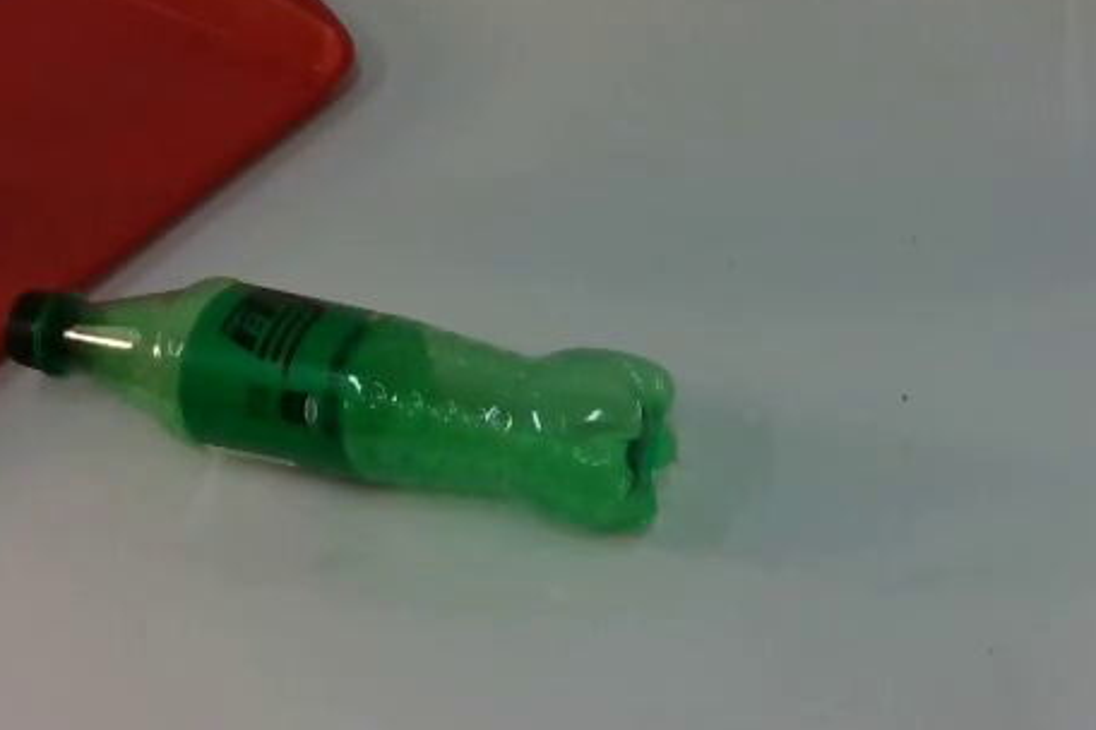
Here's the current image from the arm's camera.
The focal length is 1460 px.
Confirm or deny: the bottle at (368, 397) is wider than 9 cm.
no
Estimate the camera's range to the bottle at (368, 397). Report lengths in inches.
18.4 in
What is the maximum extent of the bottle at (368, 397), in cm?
23.7 cm
